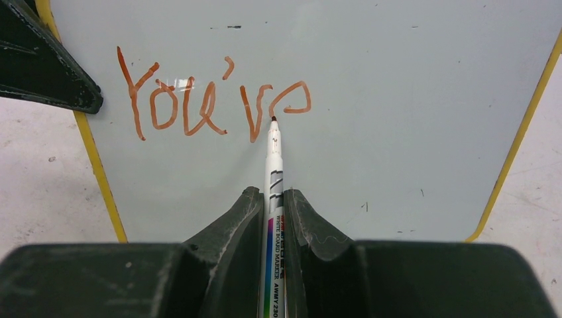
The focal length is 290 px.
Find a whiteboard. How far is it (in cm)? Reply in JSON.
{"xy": [418, 71], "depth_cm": 17.0}
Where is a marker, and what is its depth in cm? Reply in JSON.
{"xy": [272, 287], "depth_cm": 10.9}
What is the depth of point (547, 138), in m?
0.362
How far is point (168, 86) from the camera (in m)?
0.162
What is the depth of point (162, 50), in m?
0.153
